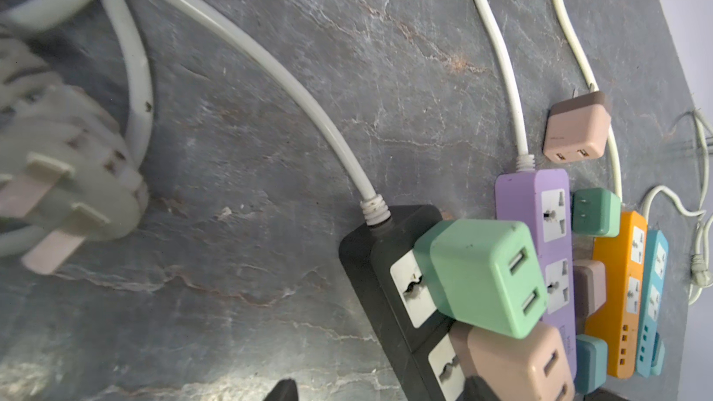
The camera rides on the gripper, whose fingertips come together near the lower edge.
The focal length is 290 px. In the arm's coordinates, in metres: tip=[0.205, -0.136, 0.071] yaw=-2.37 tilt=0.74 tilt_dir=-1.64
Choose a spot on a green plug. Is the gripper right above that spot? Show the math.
Green plug: pixel (476, 275)
Where the gripper would land: (301, 339)
Gap right in the image ≈ 0.043 m
Gap up in the image ≈ 0.034 m
Image right, in the arm's axes = (cos(yaw), sin(yaw)) = (cos(-2.37), sin(-2.37)) = (-0.717, -0.697)
Image up, in the arm's axes = (-sin(yaw), cos(yaw)) = (0.697, -0.717)
Move = gap right × image right + gap up × image up = 0.043 × (-0.717, -0.697) + 0.034 × (0.697, -0.717) = (-0.007, -0.054) m
Goal = tip + move = (0.205, -0.136) + (-0.007, -0.054) = (0.198, -0.190) m
Distance to move = √((-0.007)² + (-0.054)²) = 0.054 m
Lined up (within 0.02 m)? 0.054 ≥ 0.02, so no
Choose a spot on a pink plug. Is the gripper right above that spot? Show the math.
Pink plug: pixel (516, 375)
Where the gripper would land: (301, 339)
Gap right in the image ≈ 0.068 m
Gap up in the image ≈ -0.008 m
Image right, in the arm's axes = (cos(yaw), sin(yaw)) = (cos(-2.37), sin(-2.37)) = (-0.717, -0.697)
Image up, in the arm's axes = (-sin(yaw), cos(yaw)) = (0.697, -0.717)
Move = gap right × image right + gap up × image up = 0.068 × (-0.717, -0.697) + (-0.008) × (0.697, -0.717) = (-0.054, -0.042) m
Goal = tip + move = (0.205, -0.136) + (-0.054, -0.042) = (0.151, -0.178) m
Distance to move = √((-0.054)² + (-0.042)²) = 0.068 m
Lined up (within 0.02 m)? 0.068 ≥ 0.02, so no
